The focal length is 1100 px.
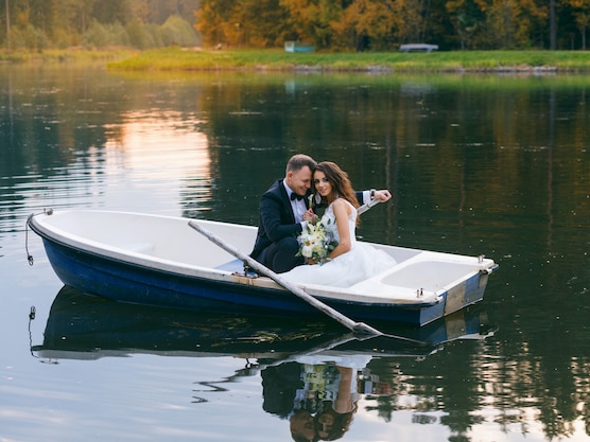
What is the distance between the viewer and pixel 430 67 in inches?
2410

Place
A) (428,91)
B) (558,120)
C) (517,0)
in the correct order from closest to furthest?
(558,120) → (428,91) → (517,0)

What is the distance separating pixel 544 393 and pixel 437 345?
1.33 metres

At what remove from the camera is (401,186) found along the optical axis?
16517 millimetres

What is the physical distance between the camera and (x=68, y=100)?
39862 millimetres

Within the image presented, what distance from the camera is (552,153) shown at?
67.7 feet

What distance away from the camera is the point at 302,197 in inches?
373

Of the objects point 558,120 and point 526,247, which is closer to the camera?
point 526,247

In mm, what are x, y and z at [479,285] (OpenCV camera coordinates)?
(1546, 543, 9212)

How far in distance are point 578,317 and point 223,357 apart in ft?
9.77

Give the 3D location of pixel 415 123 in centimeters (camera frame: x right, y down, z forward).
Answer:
(306, -248, 2792)

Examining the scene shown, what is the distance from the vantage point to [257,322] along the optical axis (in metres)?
9.25

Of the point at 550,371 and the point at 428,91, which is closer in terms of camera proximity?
the point at 550,371

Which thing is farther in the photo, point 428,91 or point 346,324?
point 428,91

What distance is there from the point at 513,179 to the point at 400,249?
7.63m

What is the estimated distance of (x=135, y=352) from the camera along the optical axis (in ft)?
28.2

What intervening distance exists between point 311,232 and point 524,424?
2910mm

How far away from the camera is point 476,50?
68.0 m

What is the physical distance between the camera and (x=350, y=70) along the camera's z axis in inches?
2538

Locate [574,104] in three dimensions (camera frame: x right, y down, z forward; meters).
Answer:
(8.37, -3.49, 32.83)

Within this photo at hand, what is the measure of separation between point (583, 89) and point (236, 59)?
37003 millimetres

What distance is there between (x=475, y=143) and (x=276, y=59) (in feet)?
168

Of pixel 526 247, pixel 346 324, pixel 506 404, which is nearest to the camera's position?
pixel 506 404
